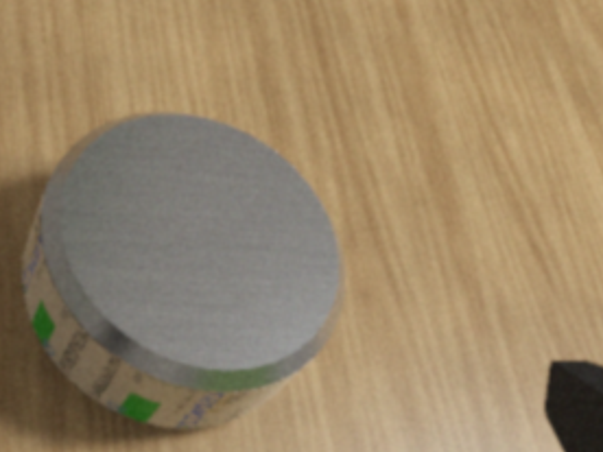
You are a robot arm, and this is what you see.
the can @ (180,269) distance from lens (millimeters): 233
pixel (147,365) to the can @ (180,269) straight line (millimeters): 27
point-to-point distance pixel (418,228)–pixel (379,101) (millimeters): 54
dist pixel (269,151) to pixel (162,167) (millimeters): 34
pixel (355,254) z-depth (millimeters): 307
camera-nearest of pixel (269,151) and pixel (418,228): pixel (269,151)
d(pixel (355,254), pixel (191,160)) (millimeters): 77
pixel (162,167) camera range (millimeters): 247
